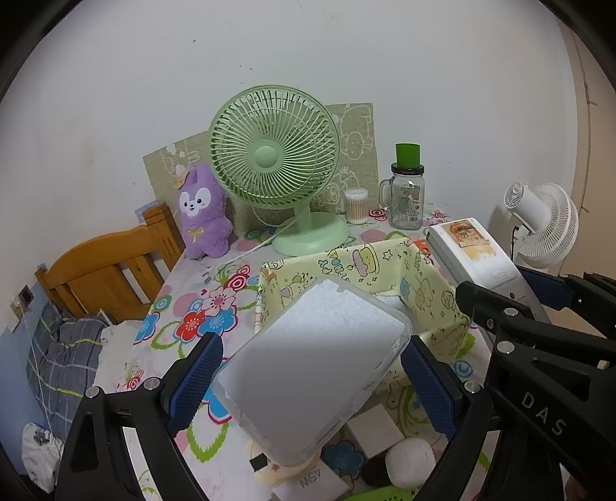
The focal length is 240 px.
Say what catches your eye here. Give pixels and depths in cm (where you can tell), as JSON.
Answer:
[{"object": "clear plastic box", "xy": [312, 370]}, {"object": "cotton swab jar", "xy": [356, 206], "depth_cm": 52.1}, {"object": "yellow fabric storage bin", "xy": [431, 281], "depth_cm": 23.8}, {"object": "glass jar", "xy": [406, 196]}, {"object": "purple plush", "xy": [202, 212], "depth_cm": 48.0}, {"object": "green fan", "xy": [273, 162], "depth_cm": 32.3}]

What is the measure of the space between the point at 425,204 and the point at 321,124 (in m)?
0.426

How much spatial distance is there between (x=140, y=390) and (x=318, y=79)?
596 mm

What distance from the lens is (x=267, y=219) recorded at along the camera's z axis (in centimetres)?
61.0

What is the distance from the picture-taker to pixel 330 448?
0.618ft

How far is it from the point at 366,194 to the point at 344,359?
0.483 meters

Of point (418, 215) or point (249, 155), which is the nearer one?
point (249, 155)

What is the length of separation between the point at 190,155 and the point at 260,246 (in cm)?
29.8

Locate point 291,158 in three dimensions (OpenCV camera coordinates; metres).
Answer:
(-0.027, -0.163, 0.322)

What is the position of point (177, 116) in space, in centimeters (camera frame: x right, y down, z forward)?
(-32.3, -37.1, 41.9)

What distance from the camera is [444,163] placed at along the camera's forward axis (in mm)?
542

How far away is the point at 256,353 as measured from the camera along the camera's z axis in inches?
3.95

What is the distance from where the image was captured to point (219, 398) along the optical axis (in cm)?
8.7

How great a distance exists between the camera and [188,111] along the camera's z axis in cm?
41.7

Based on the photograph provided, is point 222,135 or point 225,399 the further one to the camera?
point 222,135

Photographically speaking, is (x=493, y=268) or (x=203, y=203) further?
(x=203, y=203)

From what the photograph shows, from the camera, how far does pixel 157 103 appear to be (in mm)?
384

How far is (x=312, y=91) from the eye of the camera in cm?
42.8
